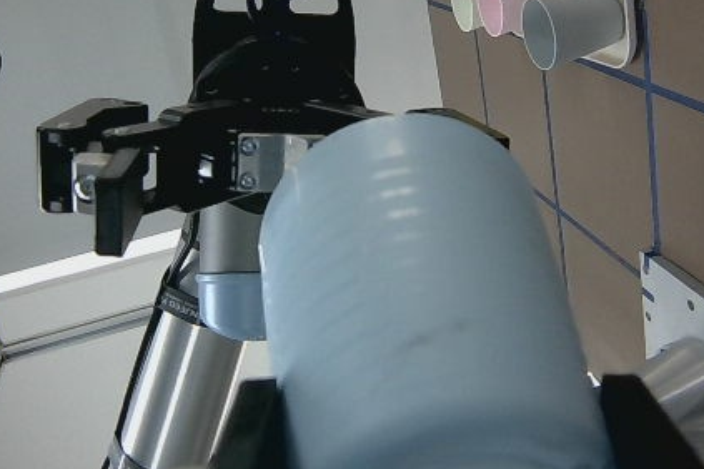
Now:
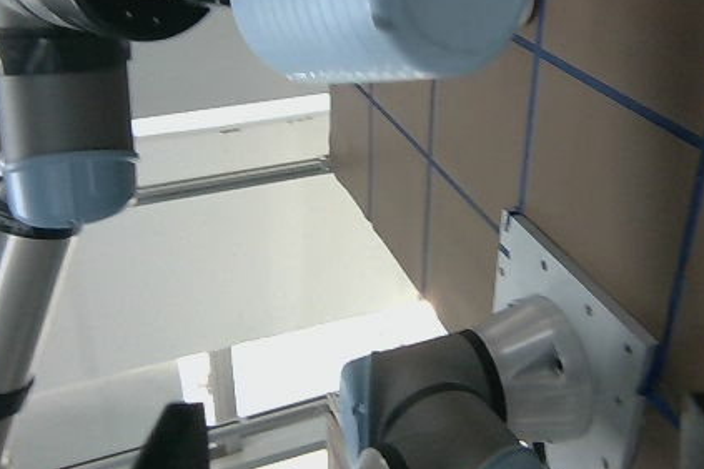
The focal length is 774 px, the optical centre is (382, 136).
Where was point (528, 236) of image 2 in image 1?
[670, 277]
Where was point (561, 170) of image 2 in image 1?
[693, 204]
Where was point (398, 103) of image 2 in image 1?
[520, 157]
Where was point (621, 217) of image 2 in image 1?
out of view
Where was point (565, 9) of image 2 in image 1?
[669, 41]
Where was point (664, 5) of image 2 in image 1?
out of view
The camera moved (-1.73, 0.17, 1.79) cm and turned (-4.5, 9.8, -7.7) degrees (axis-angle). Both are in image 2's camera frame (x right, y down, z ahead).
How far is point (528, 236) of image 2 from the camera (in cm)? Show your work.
Match in image 1: (670, 277)
Lens distortion: small
Without the rotation = (670, 277) rotated by (4.5, -9.8, 7.7) degrees = (509, 237)
Parallax in x = 509 − 528 = -19 px
Pixels from centre = 509 − 382 = 127 px
Depth = (focal length × move right − pixels from centre × move ahead) / parallax = (774 × (-1.73) − 127 × 1.79) / (-19) = (-1339.02 − 227.33) / (-19) = -1566.35 / (-19) = 82.4 cm
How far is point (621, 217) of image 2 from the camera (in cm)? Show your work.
Match in image 1: out of view, so can't triangulate
Depth by eye ≈ 67.3 cm
